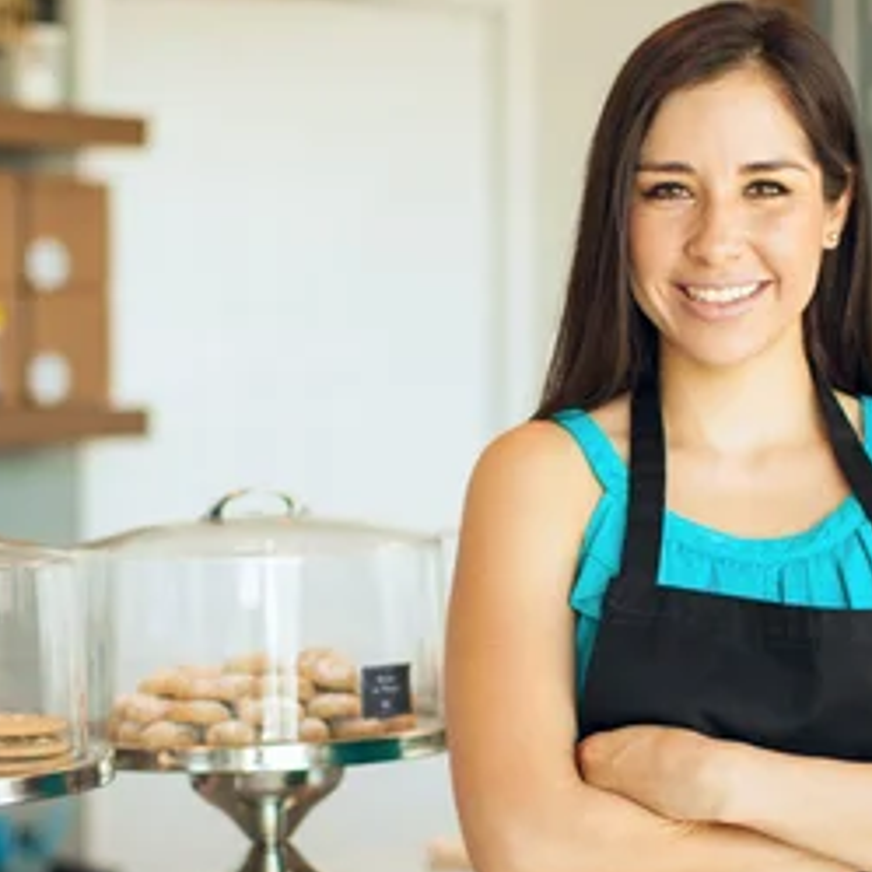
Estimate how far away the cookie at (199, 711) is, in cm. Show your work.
Endpoints: (166, 709), (232, 715)
True size ≈ 5.6 cm
Size in pixels = √((232 − 166)² + (715 − 709)²) = 66 px
Focal length ≈ 2810 px
Depth = focal length × true size ÷ size in pixels = 2810 × 5.6 ÷ 66 = 238.4 cm
